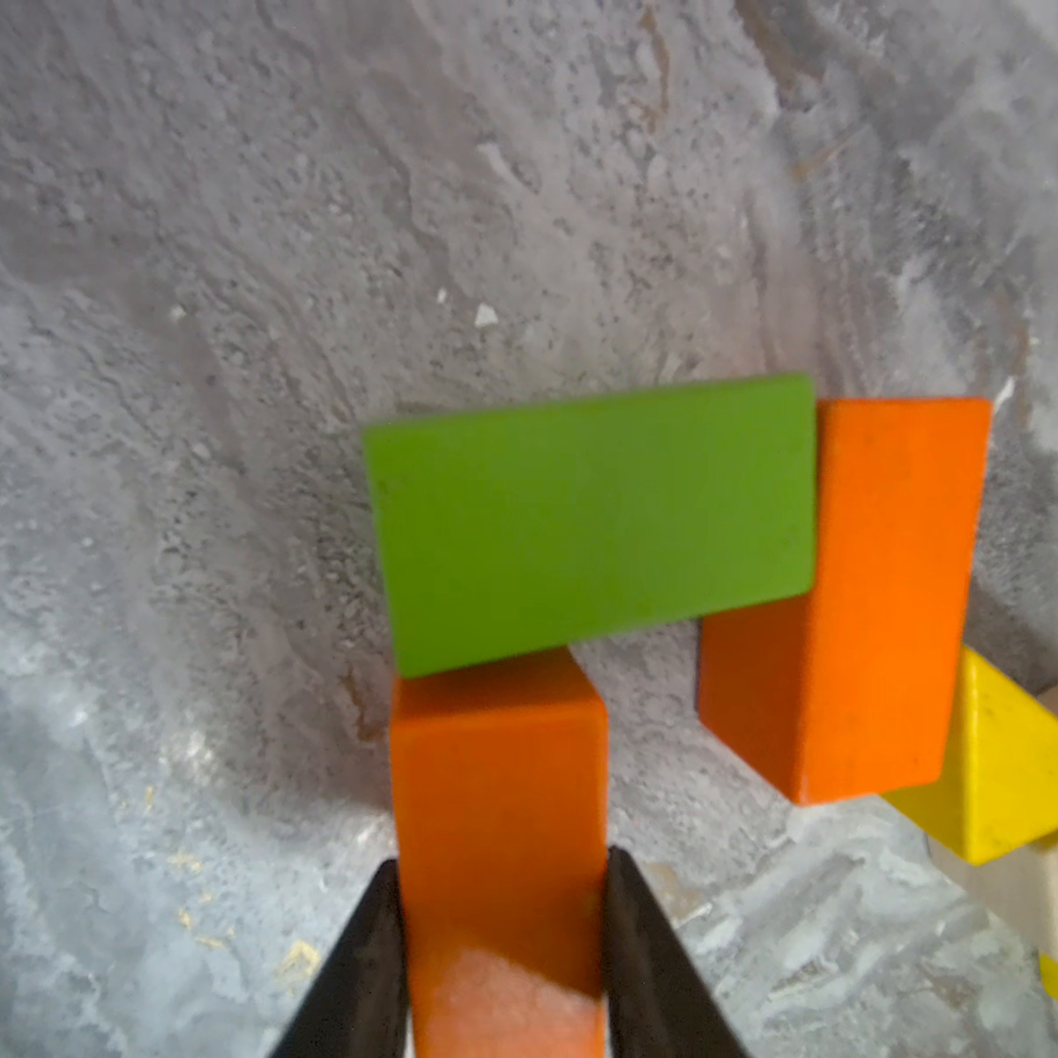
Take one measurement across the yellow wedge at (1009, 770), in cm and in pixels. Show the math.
Real size ≈ 2.8 cm
Edge pixels: (948, 848), (1053, 717)
Size in the image = √((1053 - 948)² + (848 - 717)²) = 168 px
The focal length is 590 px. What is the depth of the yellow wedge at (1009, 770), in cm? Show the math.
Distance = focal length × real size / size in the image = 590 × 2.8 / 168 = 9.8 cm
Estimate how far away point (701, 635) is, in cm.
11.4
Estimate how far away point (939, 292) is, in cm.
11.3
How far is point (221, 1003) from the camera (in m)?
0.107
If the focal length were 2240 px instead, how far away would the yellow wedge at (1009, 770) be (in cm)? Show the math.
Distance = focal length × real size / size in the image = 2240 × 2.8 / 168 = 37.3 cm
